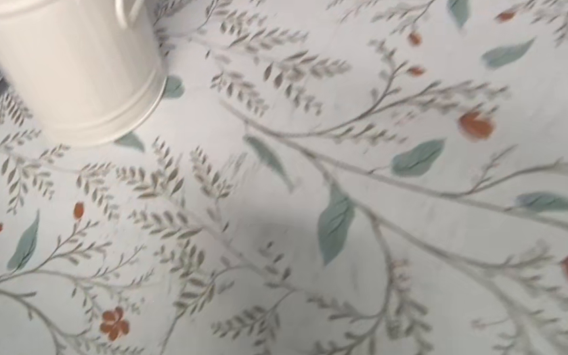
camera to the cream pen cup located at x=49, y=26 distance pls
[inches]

Approx. 7.4 inches

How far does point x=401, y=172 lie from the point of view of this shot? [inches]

Approx. 9.7 inches

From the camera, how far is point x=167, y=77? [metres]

Approx. 0.283 metres

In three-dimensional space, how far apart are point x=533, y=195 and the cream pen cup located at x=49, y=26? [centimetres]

Approx. 23.3 centimetres

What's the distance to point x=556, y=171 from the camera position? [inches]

Approx. 9.6 inches

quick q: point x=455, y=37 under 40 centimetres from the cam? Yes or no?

Yes

